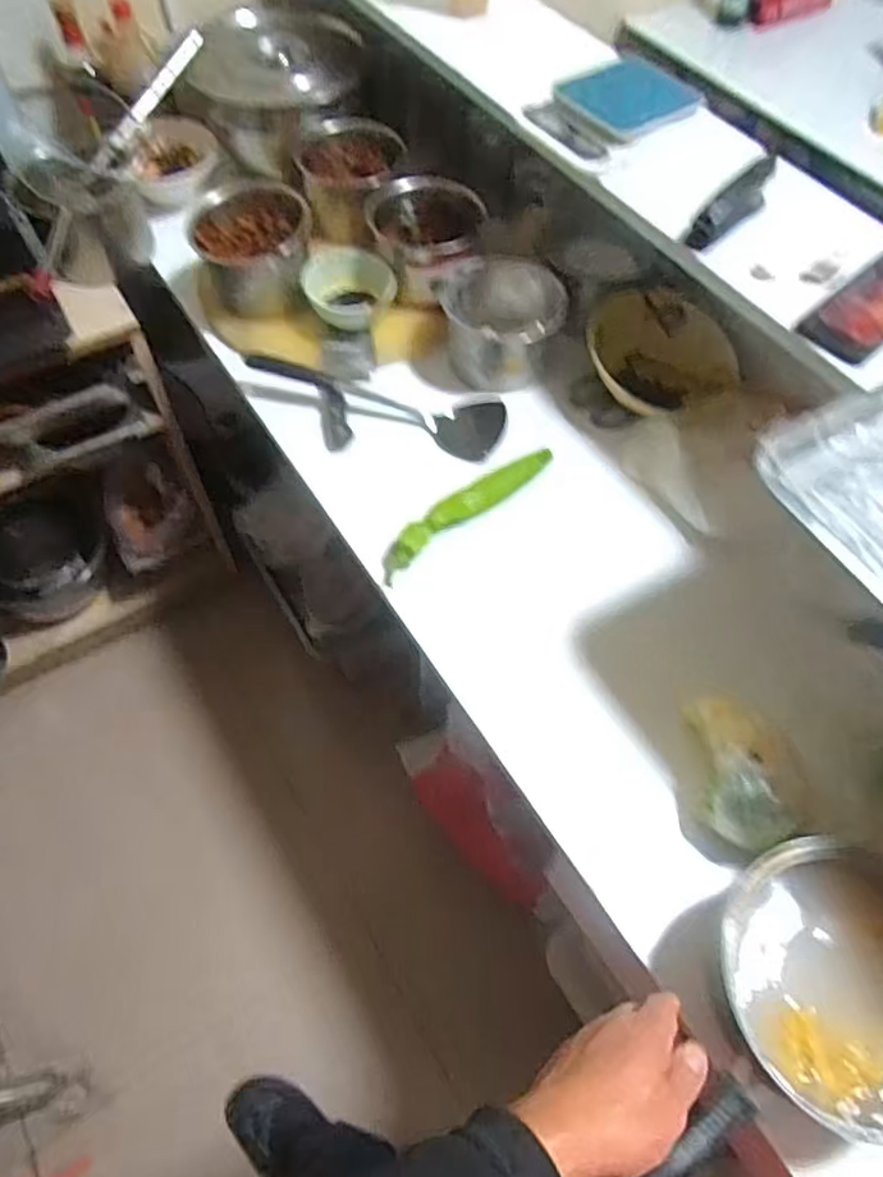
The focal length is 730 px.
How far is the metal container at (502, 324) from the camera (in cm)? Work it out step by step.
Edges: (501, 256), (501, 393)
Real size ≈ 17.7 cm
Apparent size = 393 - 256 = 137 px
Depth = focal length × real size / apparent size = 730 × 17.7 / 137 = 94.3 cm
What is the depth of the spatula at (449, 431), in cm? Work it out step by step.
Edges: (242, 359), (507, 412)
Real size ≈ 34.3 cm
Apparent size = √((507 - 242)² + (412 - 359)²) = 270 px
Depth = focal length × real size / apparent size = 730 × 34.3 / 270 = 92.7 cm
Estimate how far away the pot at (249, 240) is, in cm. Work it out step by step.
Edges: (249, 178), (249, 318)
Real size ≈ 18.6 cm
Apparent size = 318 - 178 = 140 px
Depth = focal length × real size / apparent size = 730 × 18.6 / 140 = 97.0 cm
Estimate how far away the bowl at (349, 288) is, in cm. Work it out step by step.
Edges: (300, 286), (398, 286)
Real size ≈ 13.0 cm
Apparent size = 398 - 300 = 98 px
Depth = focal length × real size / apparent size = 730 × 13.0 / 98 = 96.8 cm
